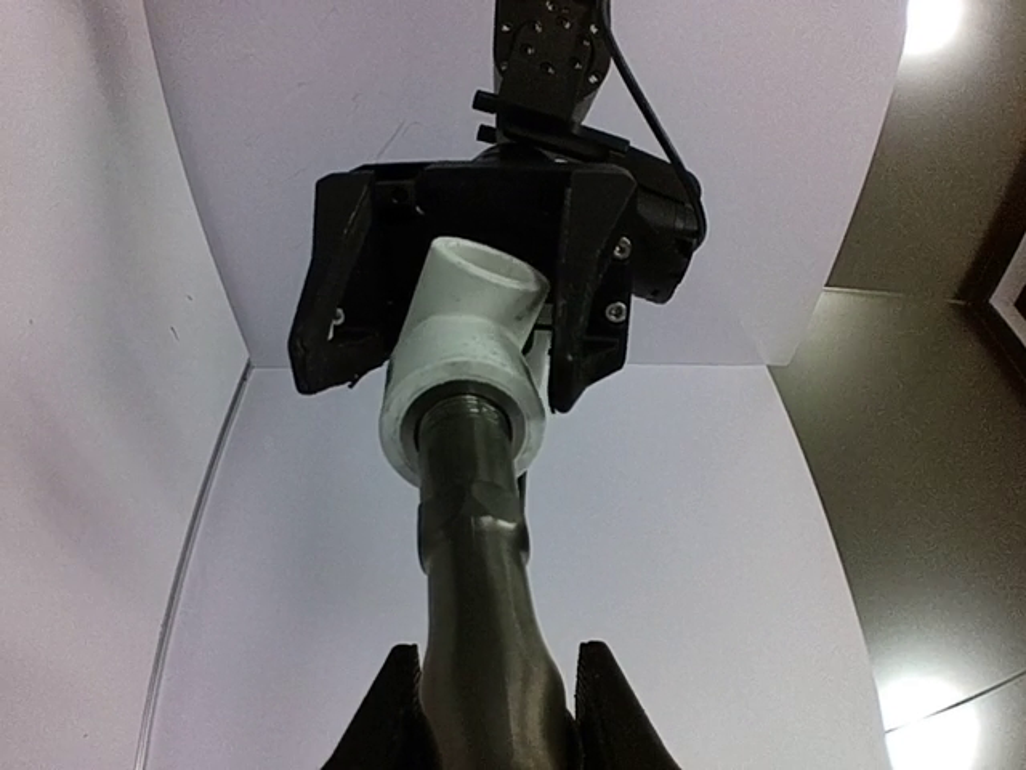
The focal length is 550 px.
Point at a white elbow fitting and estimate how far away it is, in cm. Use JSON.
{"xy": [478, 297], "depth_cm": 13.7}
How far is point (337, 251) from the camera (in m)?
0.138
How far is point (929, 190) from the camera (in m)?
1.003
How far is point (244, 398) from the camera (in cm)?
85.9
